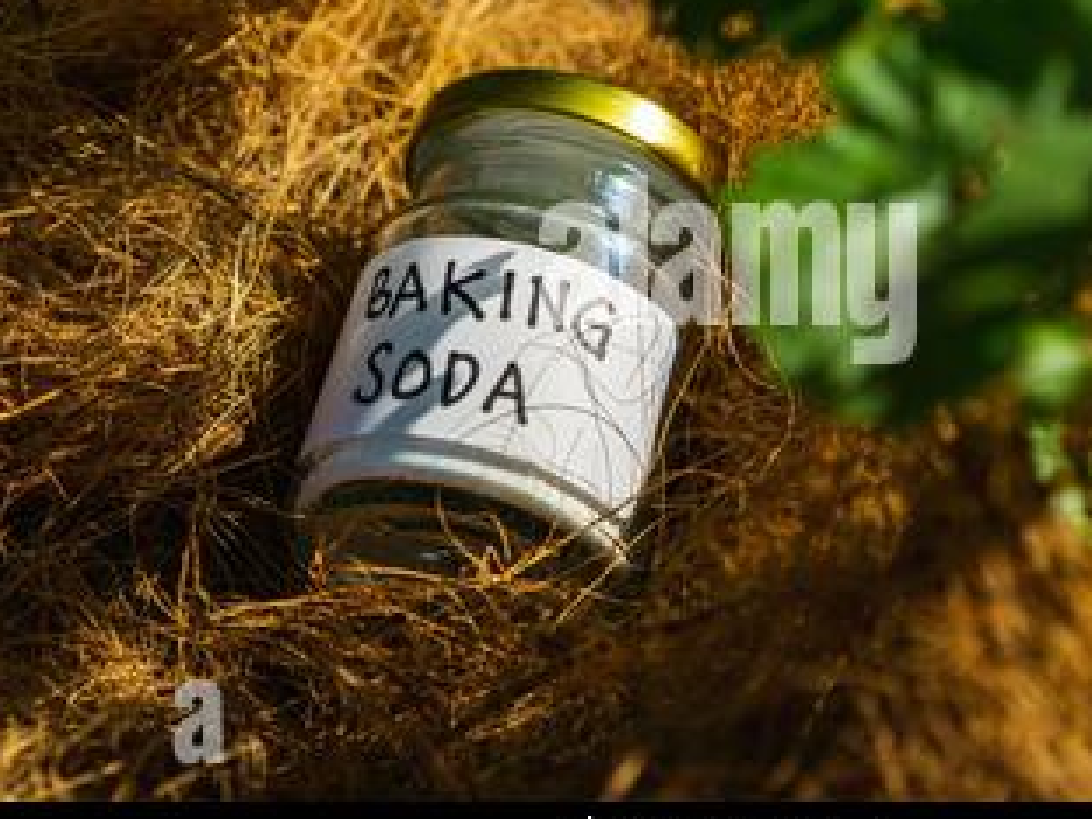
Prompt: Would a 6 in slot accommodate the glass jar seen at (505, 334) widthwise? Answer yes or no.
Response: Yes.

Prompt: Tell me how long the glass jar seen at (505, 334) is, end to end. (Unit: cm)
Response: Somewhere around 10.8 cm.

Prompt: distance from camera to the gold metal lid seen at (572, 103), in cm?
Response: Maybe 67.5 cm.

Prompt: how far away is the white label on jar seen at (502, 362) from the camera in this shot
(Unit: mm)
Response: 637 mm.

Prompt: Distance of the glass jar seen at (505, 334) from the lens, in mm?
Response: The glass jar seen at (505, 334) sits about 640 mm away.

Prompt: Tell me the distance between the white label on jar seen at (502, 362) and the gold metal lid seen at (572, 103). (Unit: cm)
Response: Roughly 6.8 cm in a straight line.

